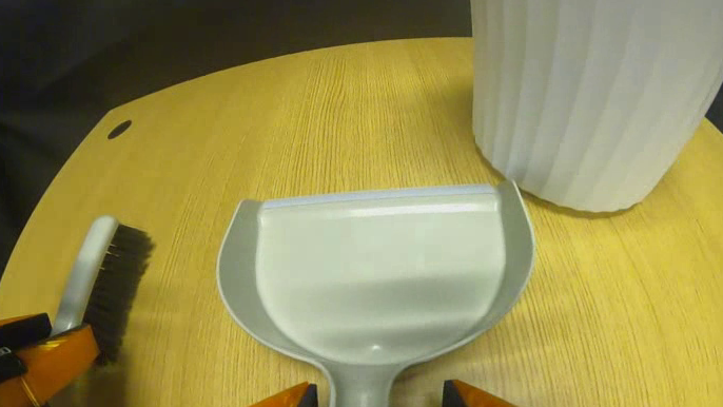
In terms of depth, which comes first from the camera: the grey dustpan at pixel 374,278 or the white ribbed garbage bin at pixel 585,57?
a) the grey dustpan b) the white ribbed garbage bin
b)

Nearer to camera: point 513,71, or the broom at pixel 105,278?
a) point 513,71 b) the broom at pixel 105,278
a)

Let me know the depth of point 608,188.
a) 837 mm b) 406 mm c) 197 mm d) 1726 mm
c)

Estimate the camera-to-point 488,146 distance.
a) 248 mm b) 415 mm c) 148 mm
a)

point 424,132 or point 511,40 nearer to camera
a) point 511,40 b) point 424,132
a)

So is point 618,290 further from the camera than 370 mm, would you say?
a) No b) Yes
a)

